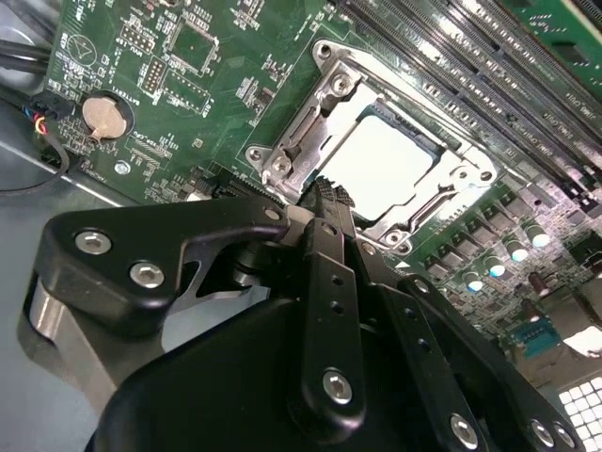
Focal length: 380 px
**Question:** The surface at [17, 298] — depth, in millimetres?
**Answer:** 141 millimetres

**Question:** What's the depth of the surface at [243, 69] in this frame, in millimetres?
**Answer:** 156 millimetres

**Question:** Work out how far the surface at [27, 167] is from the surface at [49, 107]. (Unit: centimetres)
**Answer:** 3.8 centimetres

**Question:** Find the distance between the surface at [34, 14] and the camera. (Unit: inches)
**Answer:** 6.5 inches

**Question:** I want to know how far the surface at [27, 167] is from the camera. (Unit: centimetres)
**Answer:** 17.9 centimetres

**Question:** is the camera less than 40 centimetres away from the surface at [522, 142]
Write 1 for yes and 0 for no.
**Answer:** 1

